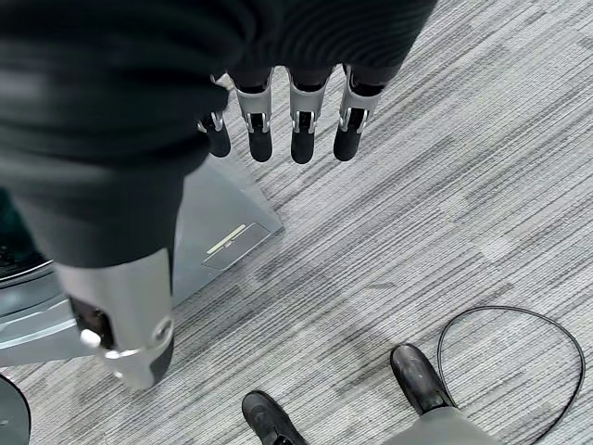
Prompt: For this image, determine the depth of the spot at pixel (330, 108). Use cm.
Response: 71.3

Prompt: which one closer to camera, the spot at pixel (237, 325) or the spot at pixel (54, 247)?
Response: spot at pixel (54, 247)

Prompt: Can you measure the spot at pixel (237, 325) to the spot at pixel (330, 108) in cm?
Response: 55.8

Prompt: How far into the scene is the spot at pixel (66, 307), counting from the camera in cm?
Response: 48.7

